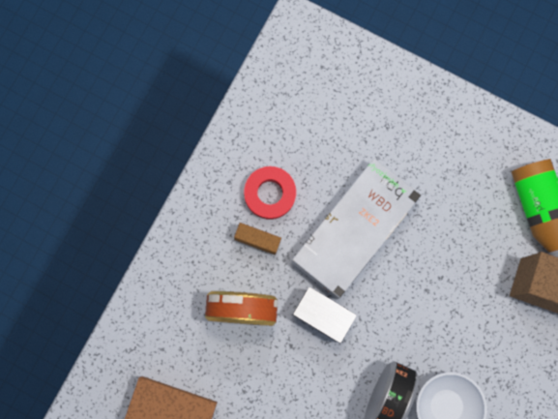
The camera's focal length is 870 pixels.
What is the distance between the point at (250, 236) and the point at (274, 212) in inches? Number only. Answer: 1.8
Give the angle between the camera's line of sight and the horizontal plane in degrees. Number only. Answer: 81
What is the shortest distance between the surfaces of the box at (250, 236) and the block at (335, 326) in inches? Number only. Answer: 2.3
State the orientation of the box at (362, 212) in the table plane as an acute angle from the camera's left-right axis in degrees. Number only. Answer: 51
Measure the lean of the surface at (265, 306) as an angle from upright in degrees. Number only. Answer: 48
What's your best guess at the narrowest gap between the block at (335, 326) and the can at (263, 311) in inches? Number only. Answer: 0.8
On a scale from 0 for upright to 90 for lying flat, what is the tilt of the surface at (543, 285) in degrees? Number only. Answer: 90
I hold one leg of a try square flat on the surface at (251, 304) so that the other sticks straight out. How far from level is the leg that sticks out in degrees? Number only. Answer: 73
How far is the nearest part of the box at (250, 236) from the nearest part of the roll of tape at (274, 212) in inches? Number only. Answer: 0.7
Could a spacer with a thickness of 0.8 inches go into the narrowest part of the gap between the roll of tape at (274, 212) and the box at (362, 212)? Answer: yes
